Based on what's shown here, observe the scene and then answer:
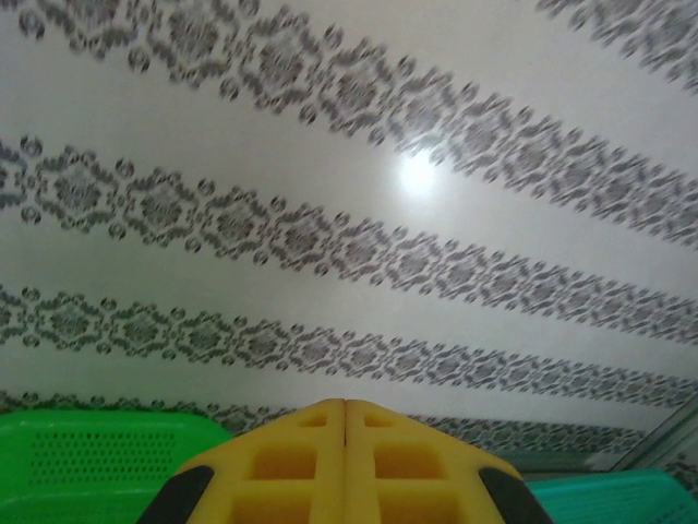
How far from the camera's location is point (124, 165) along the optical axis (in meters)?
0.32

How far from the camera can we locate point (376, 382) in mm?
528

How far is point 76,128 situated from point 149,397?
0.953 feet

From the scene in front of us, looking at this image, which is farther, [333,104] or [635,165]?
[635,165]

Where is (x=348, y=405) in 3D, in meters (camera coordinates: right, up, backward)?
(0.001, -0.029, -0.089)

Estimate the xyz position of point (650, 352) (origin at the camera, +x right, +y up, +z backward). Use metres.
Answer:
(0.451, -0.126, -0.620)

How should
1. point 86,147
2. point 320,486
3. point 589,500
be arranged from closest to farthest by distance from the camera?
point 320,486
point 86,147
point 589,500

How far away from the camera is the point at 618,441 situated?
771 mm

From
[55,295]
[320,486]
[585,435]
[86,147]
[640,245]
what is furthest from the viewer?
[585,435]

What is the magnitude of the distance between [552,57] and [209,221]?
12.16 inches

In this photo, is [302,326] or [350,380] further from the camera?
[350,380]

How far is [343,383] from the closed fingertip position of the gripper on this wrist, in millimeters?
435

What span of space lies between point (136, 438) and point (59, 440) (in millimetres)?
70

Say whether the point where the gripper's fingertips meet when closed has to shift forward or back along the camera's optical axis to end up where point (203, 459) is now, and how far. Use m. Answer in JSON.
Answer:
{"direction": "back", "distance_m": 0.027}

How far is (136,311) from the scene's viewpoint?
0.39 m

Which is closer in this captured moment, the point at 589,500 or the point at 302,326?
the point at 302,326

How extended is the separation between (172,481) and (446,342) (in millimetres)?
480

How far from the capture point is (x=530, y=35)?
1.077 ft

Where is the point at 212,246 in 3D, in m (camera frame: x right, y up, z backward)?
(-0.112, 0.017, -0.372)

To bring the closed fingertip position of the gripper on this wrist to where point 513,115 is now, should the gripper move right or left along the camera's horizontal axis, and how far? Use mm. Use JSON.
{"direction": "right", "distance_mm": 145}

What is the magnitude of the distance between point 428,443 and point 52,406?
494 millimetres

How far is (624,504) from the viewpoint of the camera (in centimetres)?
66.6

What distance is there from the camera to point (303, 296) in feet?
1.40

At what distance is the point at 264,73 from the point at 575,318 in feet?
1.54

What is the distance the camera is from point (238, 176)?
1.121 feet

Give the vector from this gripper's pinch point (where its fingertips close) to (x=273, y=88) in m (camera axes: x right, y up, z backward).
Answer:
(-0.051, 0.162, -0.216)

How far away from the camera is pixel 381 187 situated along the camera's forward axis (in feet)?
1.23
